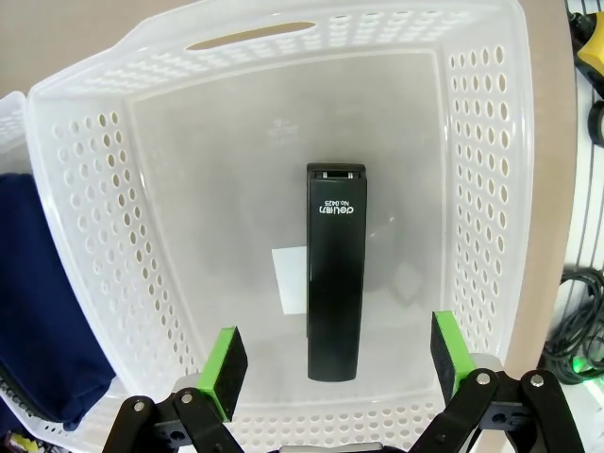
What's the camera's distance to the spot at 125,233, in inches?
7.2 in
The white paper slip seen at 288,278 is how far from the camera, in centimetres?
22.1 cm
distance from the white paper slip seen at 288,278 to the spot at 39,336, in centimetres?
20.0 cm
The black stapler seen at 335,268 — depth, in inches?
6.6 in
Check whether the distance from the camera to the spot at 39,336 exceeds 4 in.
yes
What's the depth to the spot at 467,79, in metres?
0.141 m
